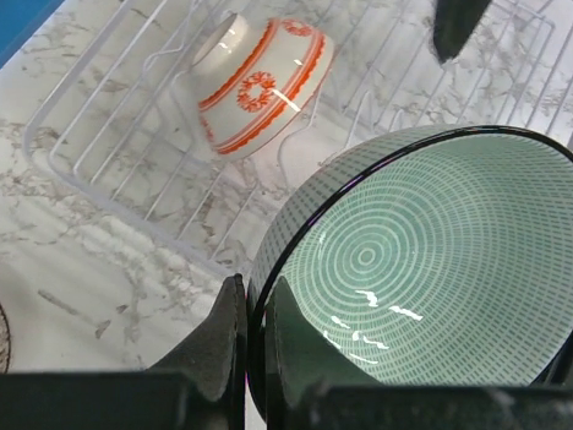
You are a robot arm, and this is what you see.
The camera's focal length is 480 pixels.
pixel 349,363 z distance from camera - 7.9 cm
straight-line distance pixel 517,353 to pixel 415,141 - 8.8 cm
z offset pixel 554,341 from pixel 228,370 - 7.7 cm
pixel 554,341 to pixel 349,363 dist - 10.7 cm
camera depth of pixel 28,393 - 3.3 cm
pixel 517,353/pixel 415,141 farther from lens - pixel 517,353
